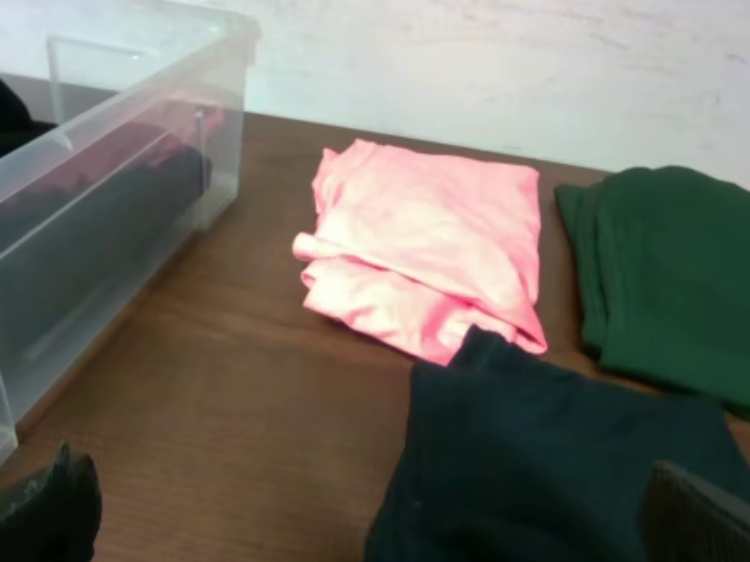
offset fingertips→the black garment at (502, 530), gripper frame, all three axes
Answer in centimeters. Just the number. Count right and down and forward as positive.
[5.4, 10.6, 9.2]
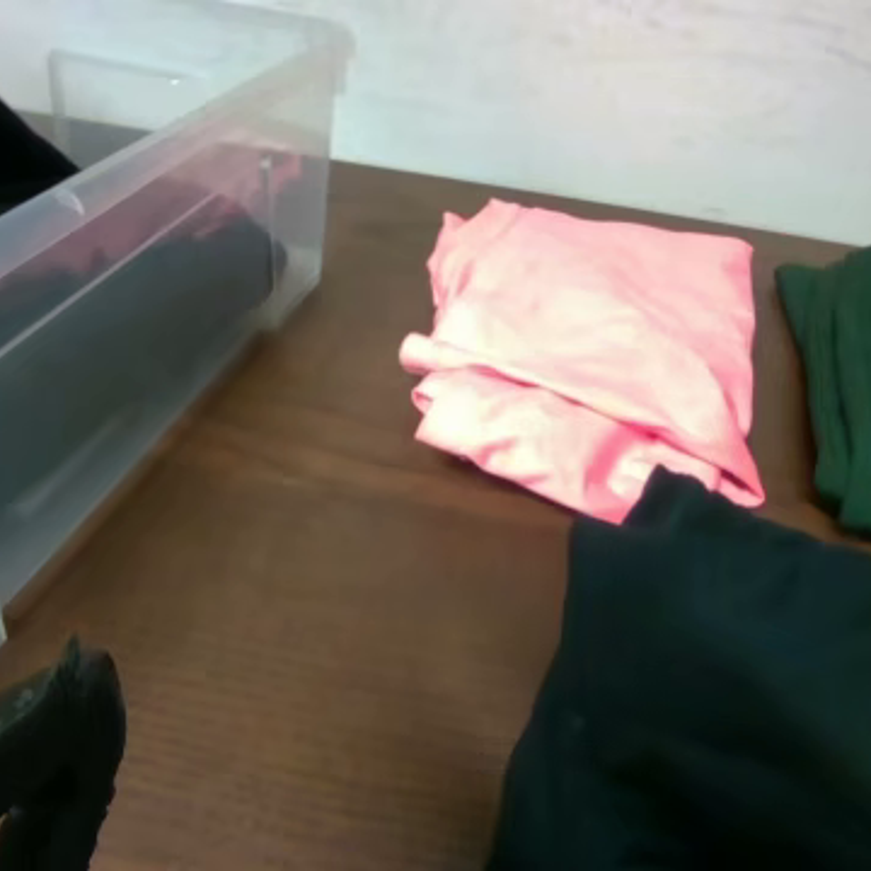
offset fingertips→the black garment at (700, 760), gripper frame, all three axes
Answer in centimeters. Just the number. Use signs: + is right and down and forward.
[5.4, 10.6, 9.2]
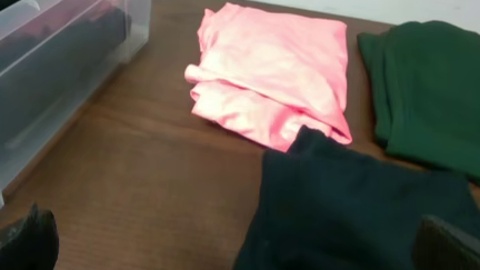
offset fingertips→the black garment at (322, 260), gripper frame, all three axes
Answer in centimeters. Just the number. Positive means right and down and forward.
[5.4, 10.6, 9.2]
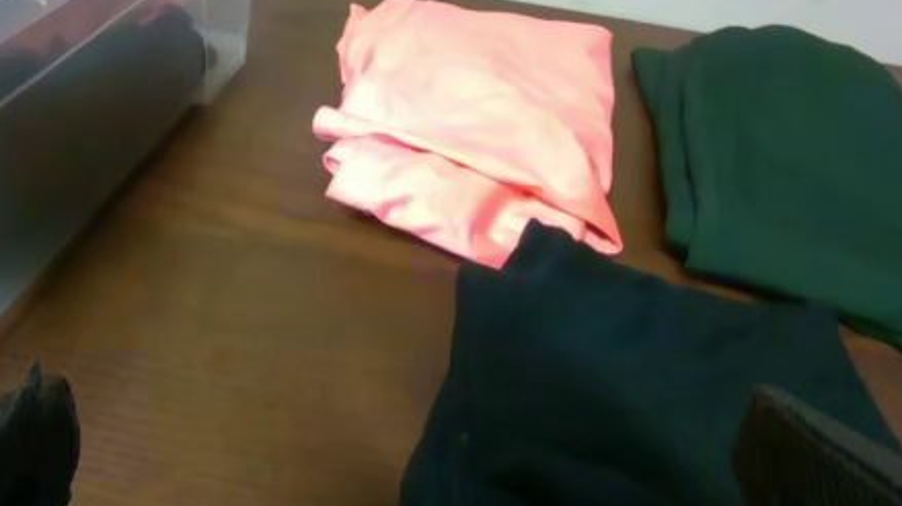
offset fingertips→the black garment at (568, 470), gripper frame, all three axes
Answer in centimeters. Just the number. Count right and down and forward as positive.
[5.4, 10.6, 9.2]
